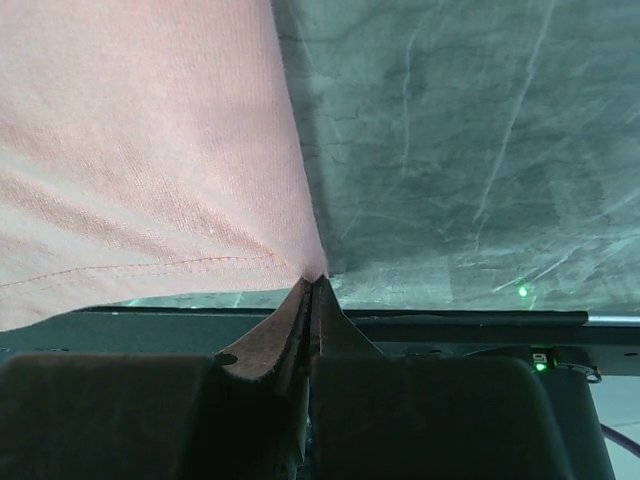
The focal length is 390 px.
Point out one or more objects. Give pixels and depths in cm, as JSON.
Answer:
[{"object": "cloth", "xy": [140, 160], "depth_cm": 9.8}]

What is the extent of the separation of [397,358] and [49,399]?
0.029 meters

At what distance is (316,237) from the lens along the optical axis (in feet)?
0.422

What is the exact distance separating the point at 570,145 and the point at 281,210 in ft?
0.243

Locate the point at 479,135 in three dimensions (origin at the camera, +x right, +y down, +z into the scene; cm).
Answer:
(3.4, -2.3, 8.9)

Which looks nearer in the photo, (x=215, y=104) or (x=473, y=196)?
(x=215, y=104)

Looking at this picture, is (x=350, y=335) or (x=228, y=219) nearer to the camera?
(x=350, y=335)

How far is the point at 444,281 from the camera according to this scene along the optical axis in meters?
0.157

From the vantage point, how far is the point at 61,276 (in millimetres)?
157

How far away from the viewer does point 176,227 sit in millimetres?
123

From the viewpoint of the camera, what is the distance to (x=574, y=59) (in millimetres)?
71

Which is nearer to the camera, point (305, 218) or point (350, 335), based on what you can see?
point (350, 335)

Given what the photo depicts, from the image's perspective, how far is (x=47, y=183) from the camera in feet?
0.344

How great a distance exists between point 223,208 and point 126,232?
37 millimetres

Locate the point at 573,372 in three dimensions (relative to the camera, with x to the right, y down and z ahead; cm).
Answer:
(12.3, 6.8, 19.5)

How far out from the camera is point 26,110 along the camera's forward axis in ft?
0.278

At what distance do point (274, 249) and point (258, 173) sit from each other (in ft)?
0.126

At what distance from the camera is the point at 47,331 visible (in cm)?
22.8
